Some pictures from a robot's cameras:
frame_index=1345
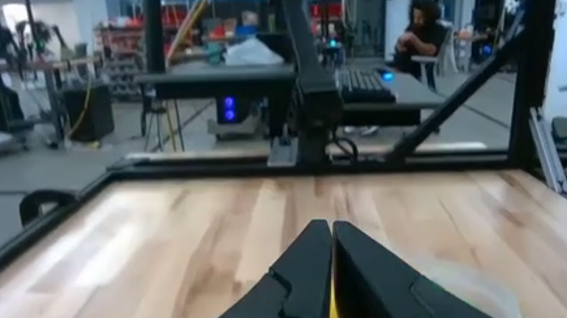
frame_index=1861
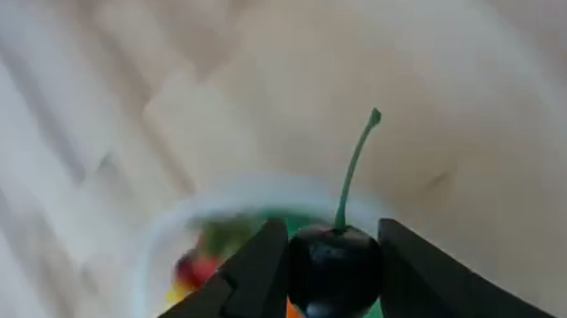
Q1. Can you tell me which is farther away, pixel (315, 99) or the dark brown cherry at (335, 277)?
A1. pixel (315, 99)

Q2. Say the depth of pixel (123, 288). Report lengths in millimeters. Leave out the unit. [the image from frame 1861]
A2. 339

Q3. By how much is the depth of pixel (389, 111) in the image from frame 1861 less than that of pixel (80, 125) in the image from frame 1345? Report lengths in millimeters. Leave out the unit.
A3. 3507

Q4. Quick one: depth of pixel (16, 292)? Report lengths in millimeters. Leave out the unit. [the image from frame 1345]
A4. 440

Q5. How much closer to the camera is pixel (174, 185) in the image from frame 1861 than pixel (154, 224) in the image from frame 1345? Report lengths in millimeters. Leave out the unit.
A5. 257

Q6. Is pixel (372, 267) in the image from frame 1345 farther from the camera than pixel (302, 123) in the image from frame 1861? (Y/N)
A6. N

